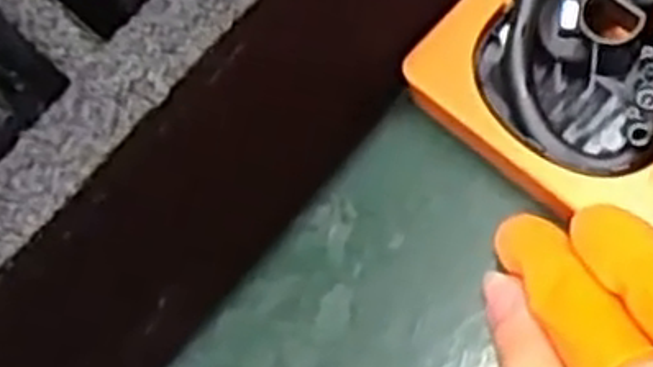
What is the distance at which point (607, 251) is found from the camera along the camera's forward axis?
24.5 centimetres

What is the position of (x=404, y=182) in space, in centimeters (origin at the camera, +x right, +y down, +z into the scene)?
(2.1, 0.0, 28.9)

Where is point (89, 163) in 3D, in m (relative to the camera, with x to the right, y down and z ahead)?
(-0.044, -0.004, 0.215)

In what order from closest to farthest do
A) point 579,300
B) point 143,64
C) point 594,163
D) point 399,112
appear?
point 143,64
point 579,300
point 594,163
point 399,112

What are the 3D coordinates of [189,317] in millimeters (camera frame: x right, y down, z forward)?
(-34, 34, 276)

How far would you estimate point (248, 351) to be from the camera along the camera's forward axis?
279mm

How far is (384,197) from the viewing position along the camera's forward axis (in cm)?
28.9

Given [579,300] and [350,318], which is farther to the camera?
[350,318]

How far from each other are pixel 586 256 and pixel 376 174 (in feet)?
0.220

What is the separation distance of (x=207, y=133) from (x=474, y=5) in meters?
0.090

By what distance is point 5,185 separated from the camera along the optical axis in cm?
21.7

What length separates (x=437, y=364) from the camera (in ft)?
0.889

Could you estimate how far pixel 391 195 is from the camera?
0.946ft

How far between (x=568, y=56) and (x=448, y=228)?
0.055 metres

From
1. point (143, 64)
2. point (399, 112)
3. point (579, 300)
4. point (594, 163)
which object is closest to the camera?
point (143, 64)

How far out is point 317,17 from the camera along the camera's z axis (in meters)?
0.245

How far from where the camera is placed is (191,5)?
22.4 centimetres

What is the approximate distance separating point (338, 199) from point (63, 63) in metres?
0.090

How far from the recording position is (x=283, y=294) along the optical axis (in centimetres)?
28.3

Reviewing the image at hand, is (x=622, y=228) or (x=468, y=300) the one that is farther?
(x=468, y=300)

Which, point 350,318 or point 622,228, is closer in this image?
point 622,228

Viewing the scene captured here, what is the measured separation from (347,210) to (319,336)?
0.035 metres

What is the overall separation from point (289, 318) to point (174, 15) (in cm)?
9.1
